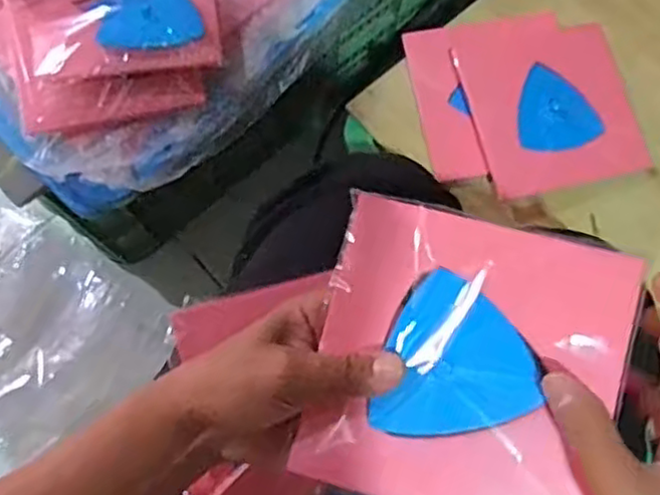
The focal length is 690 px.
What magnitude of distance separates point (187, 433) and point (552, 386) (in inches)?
6.72

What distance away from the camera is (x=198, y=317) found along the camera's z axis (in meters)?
0.41

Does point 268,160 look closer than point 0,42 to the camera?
No

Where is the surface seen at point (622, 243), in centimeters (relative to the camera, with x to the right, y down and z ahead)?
(24.4, -0.3, 56.9)

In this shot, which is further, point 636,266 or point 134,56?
point 134,56

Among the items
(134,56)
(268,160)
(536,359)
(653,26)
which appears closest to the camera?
(536,359)

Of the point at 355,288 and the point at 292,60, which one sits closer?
the point at 355,288

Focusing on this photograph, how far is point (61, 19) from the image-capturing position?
1.823ft

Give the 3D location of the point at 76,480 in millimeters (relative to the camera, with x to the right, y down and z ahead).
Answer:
(-118, 109, 323)

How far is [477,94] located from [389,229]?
29.1cm

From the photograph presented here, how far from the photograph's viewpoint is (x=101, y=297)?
0.86 metres

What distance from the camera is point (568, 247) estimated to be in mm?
322

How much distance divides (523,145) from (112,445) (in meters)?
0.40

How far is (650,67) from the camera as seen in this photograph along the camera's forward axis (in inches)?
23.63

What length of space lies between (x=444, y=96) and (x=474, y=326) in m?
0.32

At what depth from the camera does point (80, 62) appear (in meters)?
0.54

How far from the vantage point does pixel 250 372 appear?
321 millimetres

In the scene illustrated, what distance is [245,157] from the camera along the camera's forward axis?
89.8cm

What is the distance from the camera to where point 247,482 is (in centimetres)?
39.2

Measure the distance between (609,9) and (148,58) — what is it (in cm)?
40.1

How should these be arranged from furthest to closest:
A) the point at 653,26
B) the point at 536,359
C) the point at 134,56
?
the point at 653,26, the point at 134,56, the point at 536,359

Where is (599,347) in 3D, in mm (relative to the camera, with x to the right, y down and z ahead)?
(124, 46, 314)

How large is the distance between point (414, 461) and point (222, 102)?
1.090 feet
